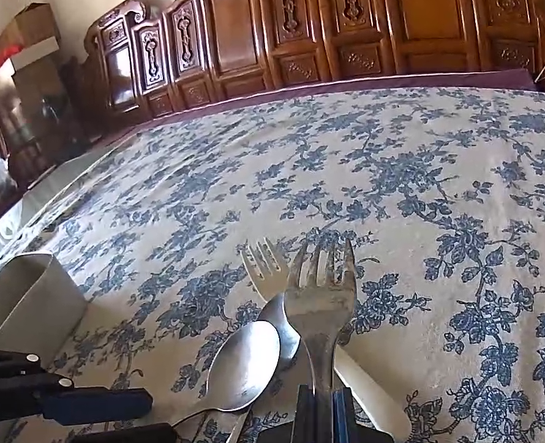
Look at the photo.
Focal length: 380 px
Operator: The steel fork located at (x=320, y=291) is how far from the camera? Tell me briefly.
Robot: Depth: 13.2 cm.
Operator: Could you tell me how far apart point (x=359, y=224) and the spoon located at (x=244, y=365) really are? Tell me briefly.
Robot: They're about 13.4 cm apart.
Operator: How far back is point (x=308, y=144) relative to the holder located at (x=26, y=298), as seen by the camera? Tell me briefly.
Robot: By about 18.7 cm.
